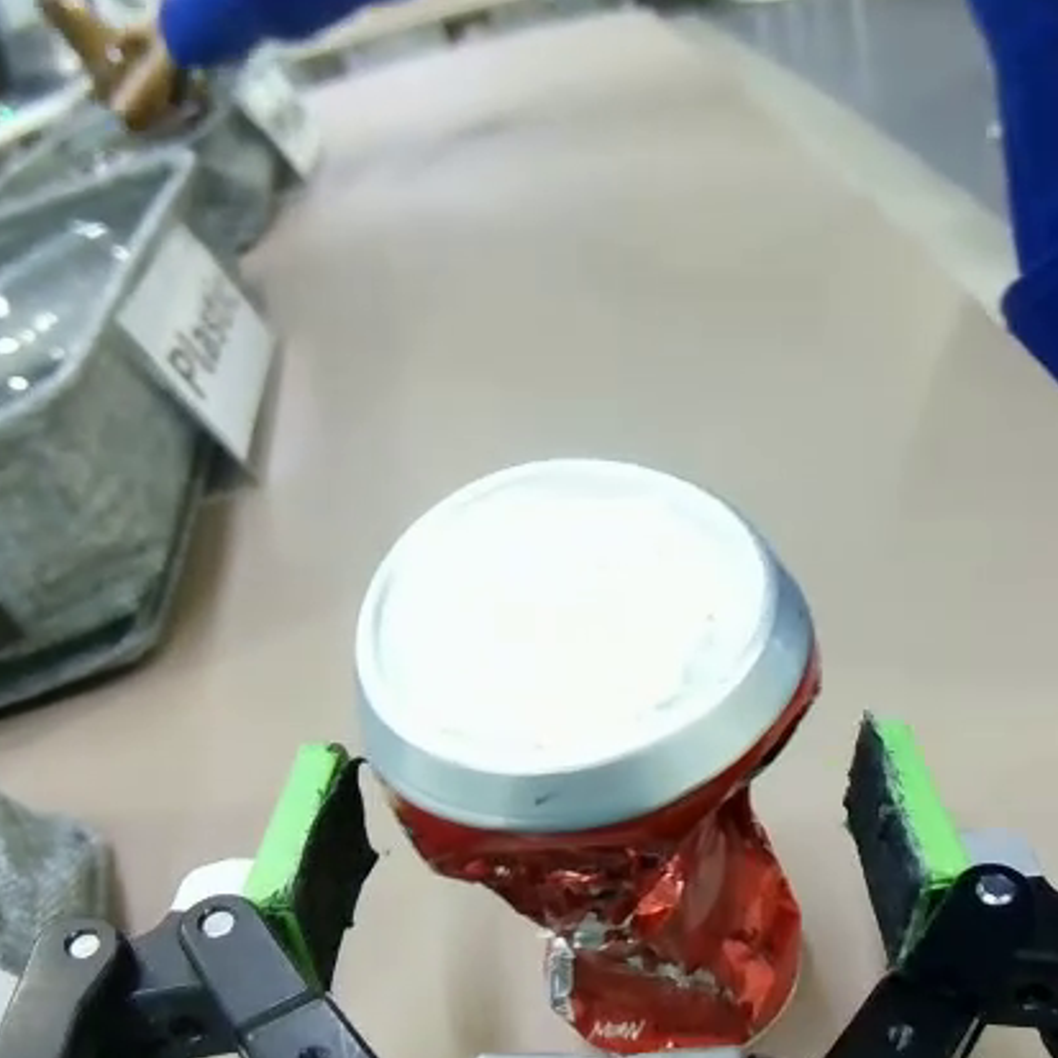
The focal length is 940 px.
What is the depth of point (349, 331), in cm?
42.6
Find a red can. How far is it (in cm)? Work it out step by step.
Pixel: (585, 646)
Edge pixels: (370, 756), (772, 756)
Size in the image = 772 − 370 = 402 px
Actual size ≈ 4.2 cm
Distance from the camera = focal length × actual size / size in the image = 940 × 4.2 / 402 = 9.8 cm
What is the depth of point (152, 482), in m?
0.291
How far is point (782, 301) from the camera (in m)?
0.371
